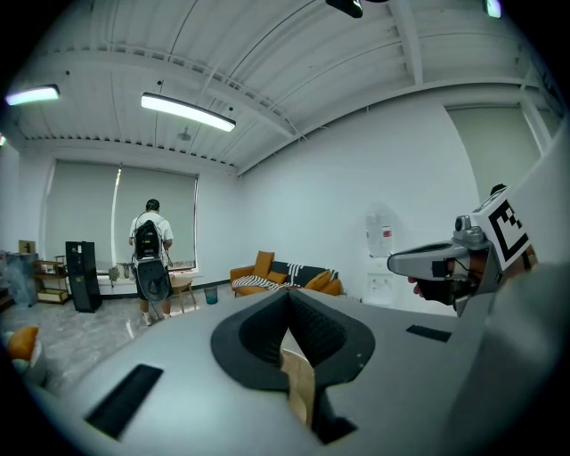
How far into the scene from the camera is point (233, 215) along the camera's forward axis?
129.31 inches

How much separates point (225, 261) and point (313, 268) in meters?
2.21

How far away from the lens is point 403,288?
40.79 inches

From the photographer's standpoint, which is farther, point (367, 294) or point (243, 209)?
point (243, 209)

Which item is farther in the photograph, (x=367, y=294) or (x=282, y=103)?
(x=282, y=103)

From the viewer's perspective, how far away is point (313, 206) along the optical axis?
75.62 inches

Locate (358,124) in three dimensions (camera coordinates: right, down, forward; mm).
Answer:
(982, -1366, 1430)

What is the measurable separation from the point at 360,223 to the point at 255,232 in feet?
6.97

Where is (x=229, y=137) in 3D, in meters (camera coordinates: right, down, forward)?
(-1.050, -1.640, 2.143)

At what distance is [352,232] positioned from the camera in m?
1.54

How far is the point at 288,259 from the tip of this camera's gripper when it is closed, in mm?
2184

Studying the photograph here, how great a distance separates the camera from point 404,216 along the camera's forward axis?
113.4cm

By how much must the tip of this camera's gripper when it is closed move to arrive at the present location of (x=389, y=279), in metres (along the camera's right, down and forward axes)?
(0.945, 0.442, 0.893)

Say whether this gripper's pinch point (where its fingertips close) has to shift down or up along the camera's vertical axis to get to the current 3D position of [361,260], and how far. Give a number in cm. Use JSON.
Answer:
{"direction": "down", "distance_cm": 36.5}

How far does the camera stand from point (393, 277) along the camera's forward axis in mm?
985

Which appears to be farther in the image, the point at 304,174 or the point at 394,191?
the point at 304,174

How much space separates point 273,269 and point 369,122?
8.792 ft

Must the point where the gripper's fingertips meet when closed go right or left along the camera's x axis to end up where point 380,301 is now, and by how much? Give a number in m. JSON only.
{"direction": "right", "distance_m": 0.903}

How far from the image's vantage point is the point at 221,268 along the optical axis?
2.93 m

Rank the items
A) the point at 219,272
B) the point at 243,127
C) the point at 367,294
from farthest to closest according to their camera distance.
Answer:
the point at 219,272, the point at 243,127, the point at 367,294

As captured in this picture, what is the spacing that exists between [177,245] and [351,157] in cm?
354.2

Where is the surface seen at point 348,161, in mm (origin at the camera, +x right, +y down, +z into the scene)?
(816, -826, 1555)

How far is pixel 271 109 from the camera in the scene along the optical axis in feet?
5.16

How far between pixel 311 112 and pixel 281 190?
136.0cm

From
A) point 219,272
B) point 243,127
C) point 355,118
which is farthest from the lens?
point 219,272

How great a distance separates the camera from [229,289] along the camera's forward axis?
2.59 m

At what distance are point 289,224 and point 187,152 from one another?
271.2 cm
